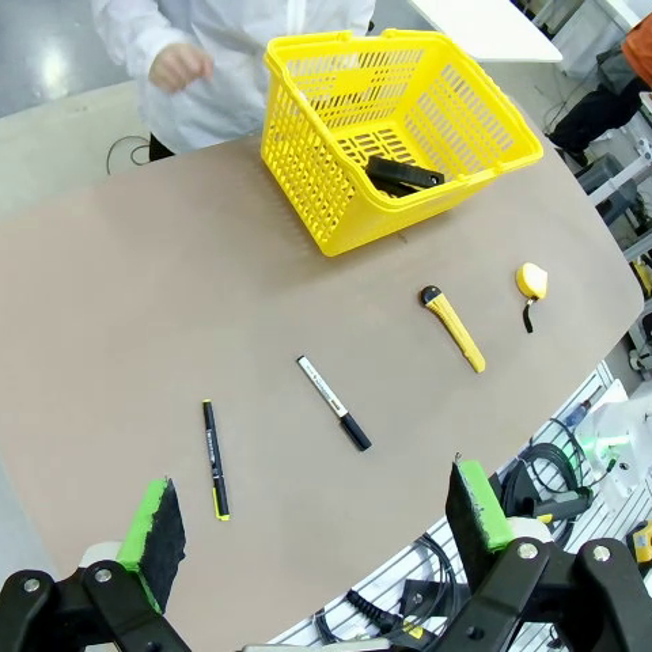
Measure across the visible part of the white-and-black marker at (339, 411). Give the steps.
True span ≈ 13.4 cm
Edge pixels: (300, 358), (366, 448)
Span in the image = √((366 - 300)² + (448 - 358)²) = 112 px
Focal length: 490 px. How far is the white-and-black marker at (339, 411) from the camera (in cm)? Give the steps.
Distance from the camera = focal length × true span / span in the image = 490 × 13.4 / 112 = 58.6 cm
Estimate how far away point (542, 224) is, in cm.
83.3
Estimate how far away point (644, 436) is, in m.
0.773
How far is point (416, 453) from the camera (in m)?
0.597
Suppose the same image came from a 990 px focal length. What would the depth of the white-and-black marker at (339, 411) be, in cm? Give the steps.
Distance from the camera = focal length × true span / span in the image = 990 × 13.4 / 112 = 118.4 cm
